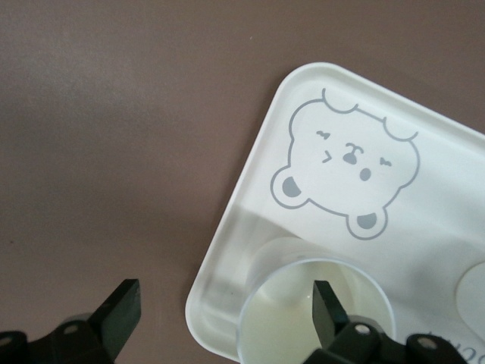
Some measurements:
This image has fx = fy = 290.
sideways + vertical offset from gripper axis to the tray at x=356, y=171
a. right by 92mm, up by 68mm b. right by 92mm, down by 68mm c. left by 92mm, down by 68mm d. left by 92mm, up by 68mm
a.
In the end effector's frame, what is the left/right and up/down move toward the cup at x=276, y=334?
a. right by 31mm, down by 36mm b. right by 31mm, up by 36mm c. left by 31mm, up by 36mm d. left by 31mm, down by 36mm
a.
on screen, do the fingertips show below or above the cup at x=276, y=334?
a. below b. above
b.
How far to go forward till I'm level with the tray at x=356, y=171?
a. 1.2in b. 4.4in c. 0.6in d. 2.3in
d.
